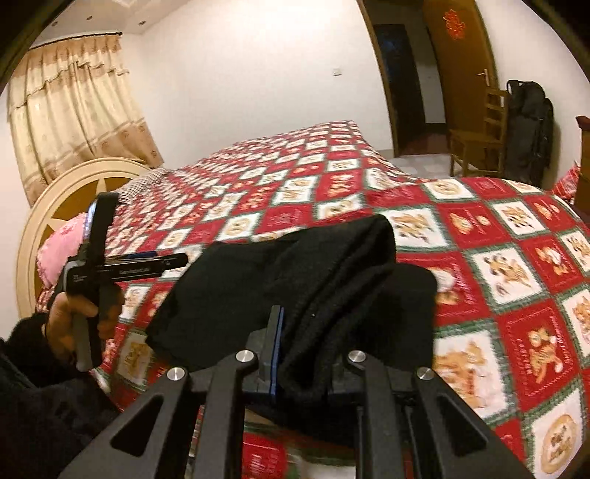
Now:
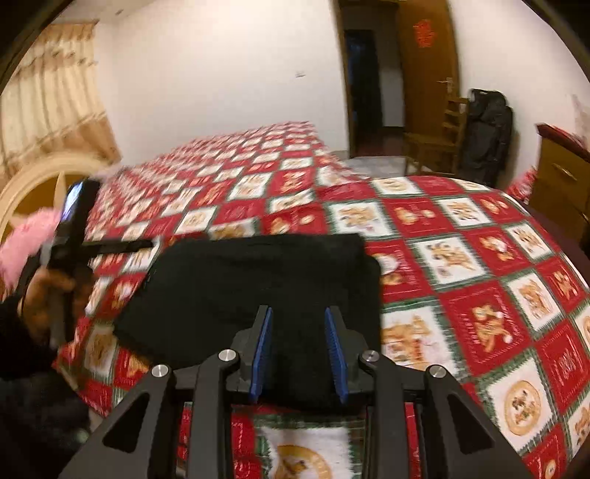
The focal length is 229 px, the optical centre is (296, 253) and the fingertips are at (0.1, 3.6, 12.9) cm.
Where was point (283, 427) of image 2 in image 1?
[318, 462]
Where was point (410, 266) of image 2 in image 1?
[467, 282]
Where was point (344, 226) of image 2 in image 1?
[398, 235]
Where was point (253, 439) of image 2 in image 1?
[284, 465]
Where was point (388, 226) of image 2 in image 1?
[443, 236]
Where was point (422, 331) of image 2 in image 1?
[477, 359]
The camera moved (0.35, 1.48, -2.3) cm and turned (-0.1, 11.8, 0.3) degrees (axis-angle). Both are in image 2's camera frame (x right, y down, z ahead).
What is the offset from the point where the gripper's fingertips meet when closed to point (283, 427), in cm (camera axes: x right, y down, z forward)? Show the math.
Same point in image 1: (318, 462)
Lens distortion: too large to triangulate
Depth by eye ≈ 12.8 cm
Right of the camera ≈ -0.9 cm
Down from the camera ≈ 12.4 cm
From the fingertips = (right, down, depth) − fingertips = (-0.9, 12.4, 12.8) − (0.1, 3.6, 12.9) = (-1.0, 8.8, -0.1) cm
Between the fingers? no
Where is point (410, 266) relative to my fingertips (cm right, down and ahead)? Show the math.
Same point in image 1: (467, 282)
Lens distortion: too large to triangulate
Depth by eye ≈ 24.3 cm
Right of the camera ≈ 13.4 cm
Down from the camera ≈ 1.5 cm
From the fingertips = (right, down, depth) − fingertips = (13.4, 1.5, 24.3) − (0.1, 3.6, 12.9) = (13.3, -2.1, 11.4) cm
Between the fingers? no
